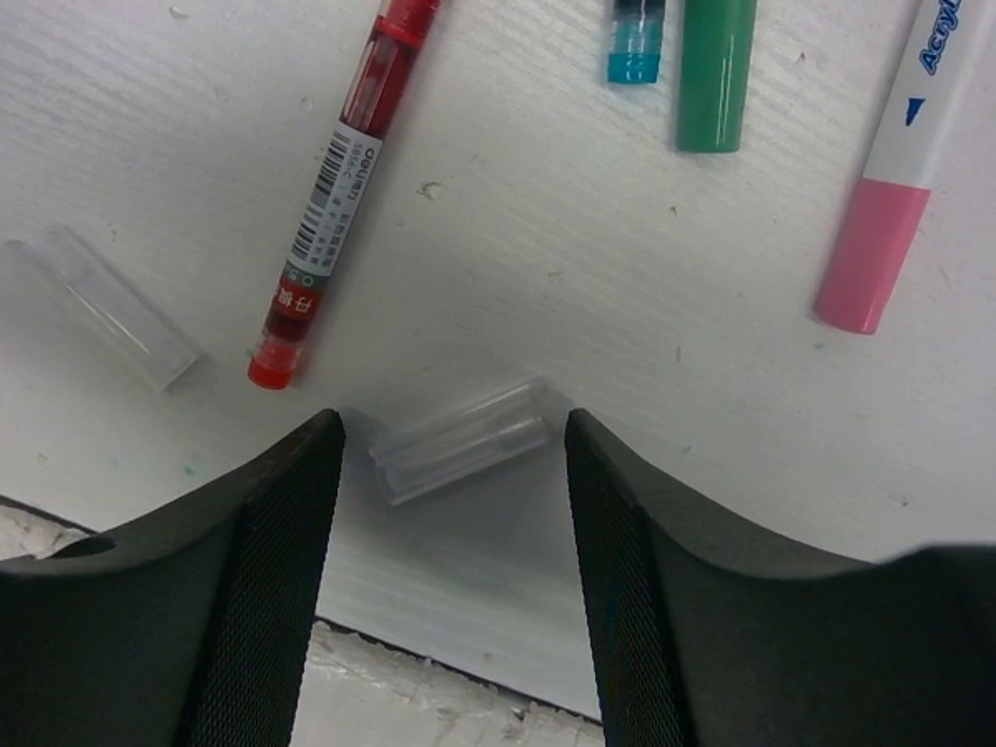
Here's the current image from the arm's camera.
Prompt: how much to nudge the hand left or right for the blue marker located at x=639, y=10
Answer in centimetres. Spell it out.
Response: right four centimetres

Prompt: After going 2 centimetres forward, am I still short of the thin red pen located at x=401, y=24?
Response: yep

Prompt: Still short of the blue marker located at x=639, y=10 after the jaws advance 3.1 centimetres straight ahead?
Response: yep

